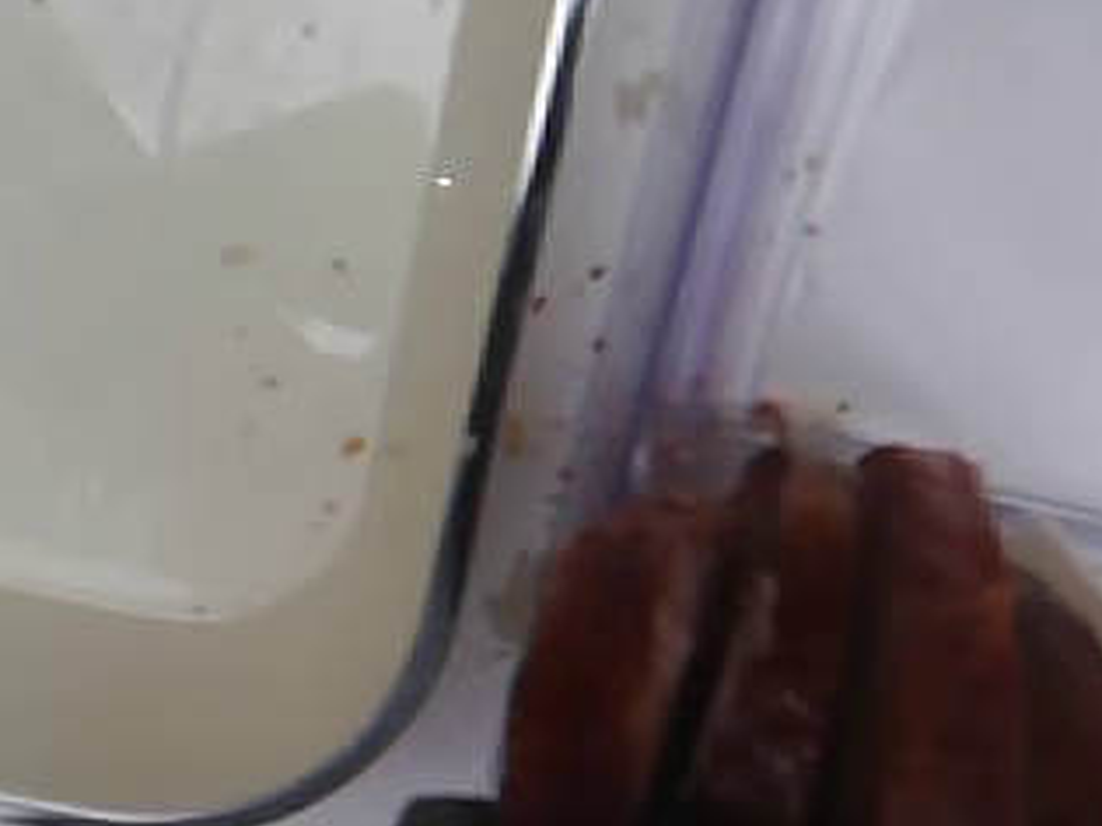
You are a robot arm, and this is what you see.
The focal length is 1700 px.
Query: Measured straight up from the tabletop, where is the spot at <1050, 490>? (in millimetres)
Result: 0 mm
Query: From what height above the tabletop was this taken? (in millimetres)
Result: 160 mm
